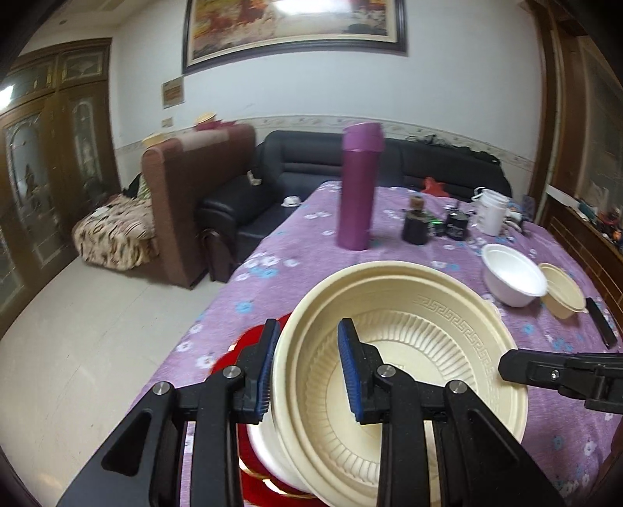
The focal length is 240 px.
[INFO] depth to the purple flowered tablecloth @ <296, 265>: 38 cm
[INFO] the white bowl @ <514, 279> / point <228, 212> distance: 128 cm
[INFO] real distance point <495, 265> to the purple flowered tablecloth @ <296, 265>: 38 cm
[INFO] depth reading for the white bowl @ <514, 279>: 34 cm
